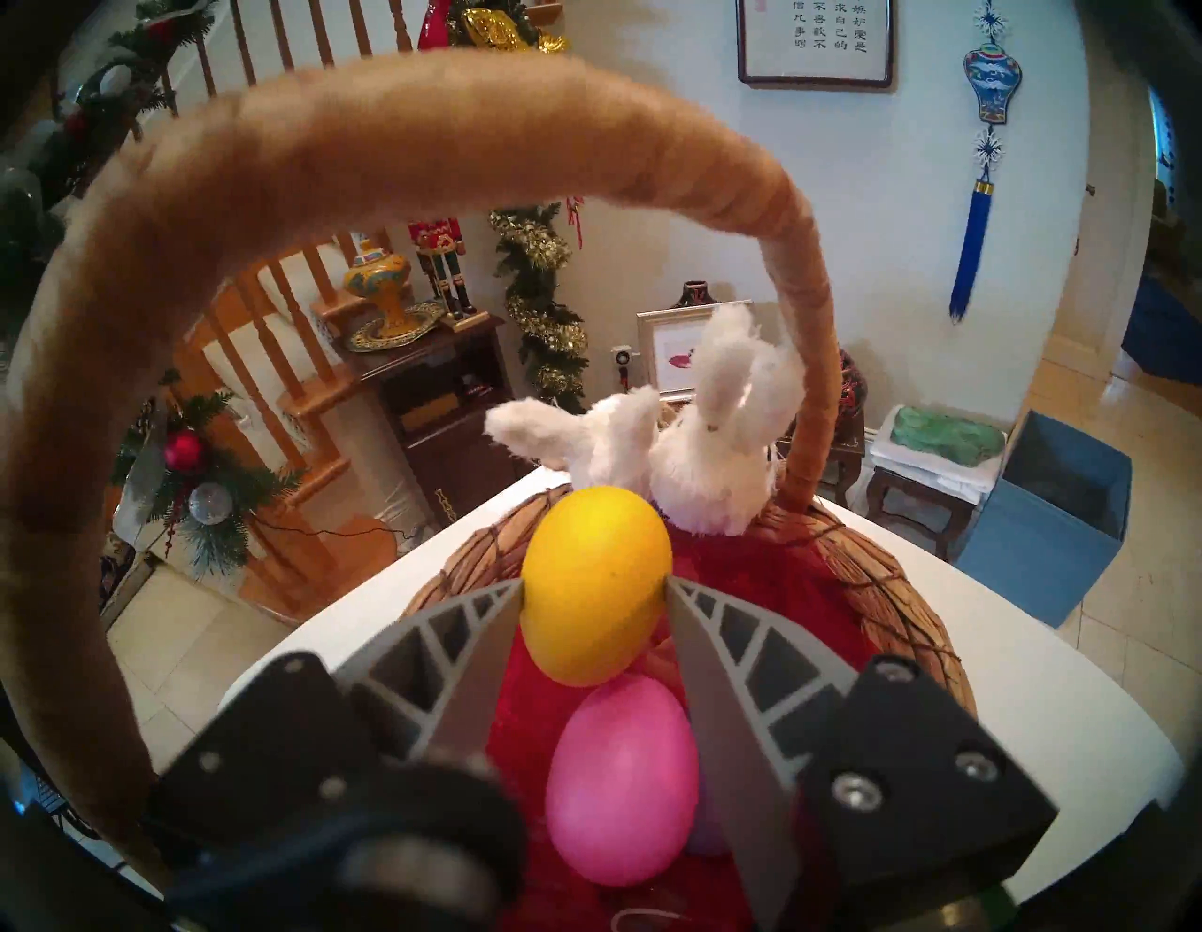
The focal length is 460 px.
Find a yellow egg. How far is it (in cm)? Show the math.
Location: (595, 586)
Endpoints: (574, 686), (612, 486)
Apparent size = sqrt((612 - 574)**2 + (686 - 486)**2) = 204 px
Real size ~ 5.5 cm
Distance = focal length * real size / apparent size = 460 * 5.5 / 204 = 12.4 cm
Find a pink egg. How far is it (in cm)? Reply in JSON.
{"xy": [621, 780], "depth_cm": 10.6}
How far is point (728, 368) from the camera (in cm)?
14.2
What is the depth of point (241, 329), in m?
1.005
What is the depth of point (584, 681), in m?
0.120
